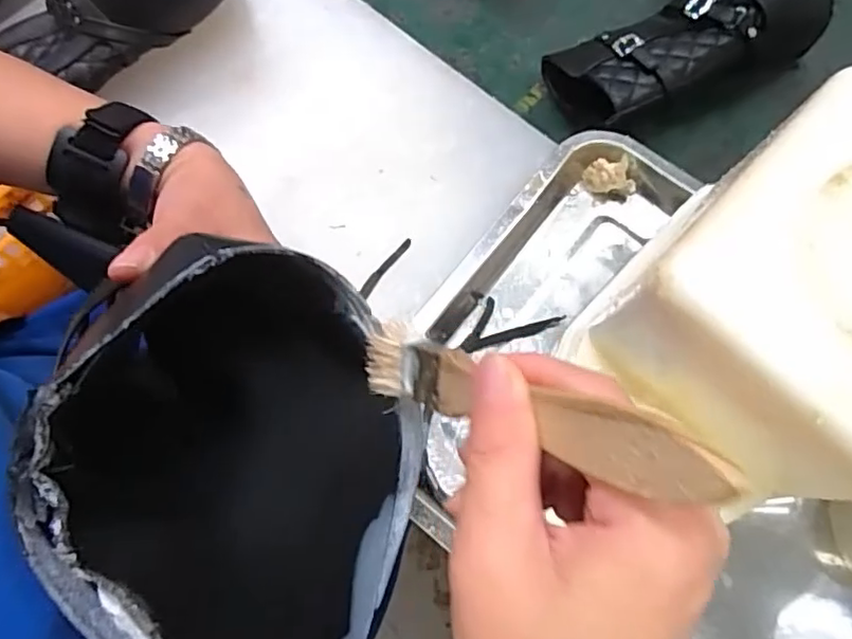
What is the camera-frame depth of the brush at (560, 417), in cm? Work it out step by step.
Edges: (366, 360), (740, 488)
True size across the line of sight ~ 11.4 cm
Apparent size = sqrt((740 - 366)**2 + (488 - 360)**2) = 395 px
Focal length ~ 630 px
Distance from the camera = focal length * true size / apparent size = 630 * 11.4 / 395 = 18.2 cm
